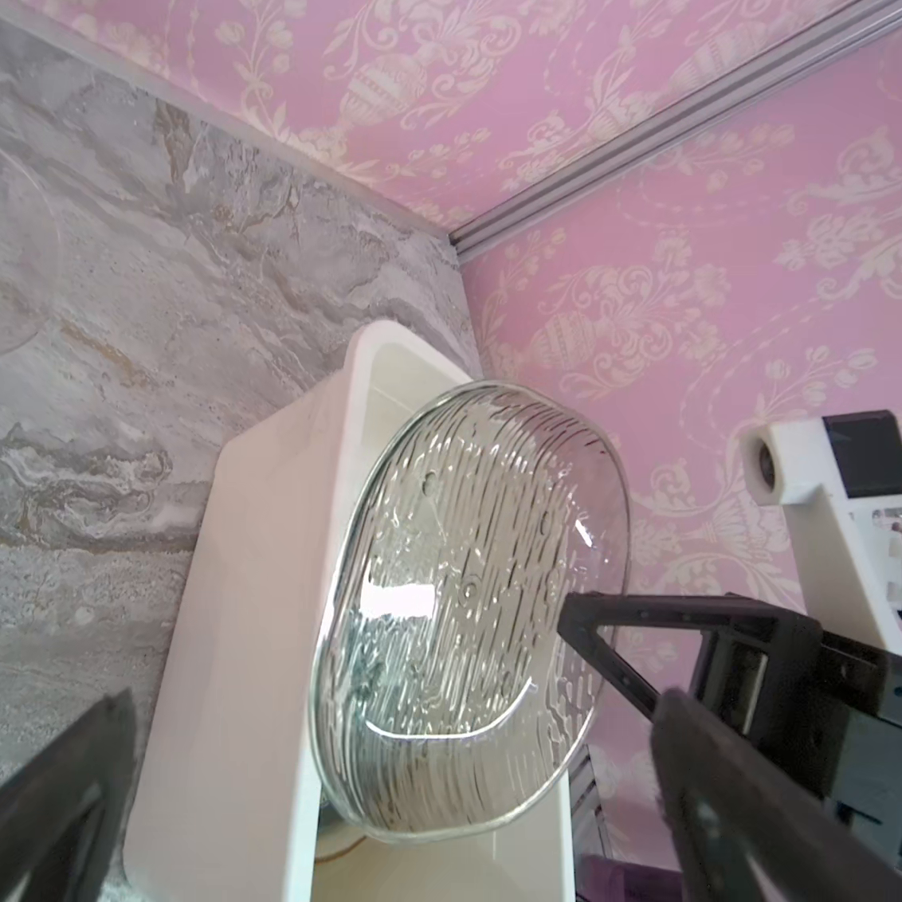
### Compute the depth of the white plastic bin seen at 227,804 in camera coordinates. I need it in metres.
0.246 meters

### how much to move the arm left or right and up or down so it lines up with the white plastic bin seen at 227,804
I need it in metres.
0.077 meters to the left, 0.173 meters down

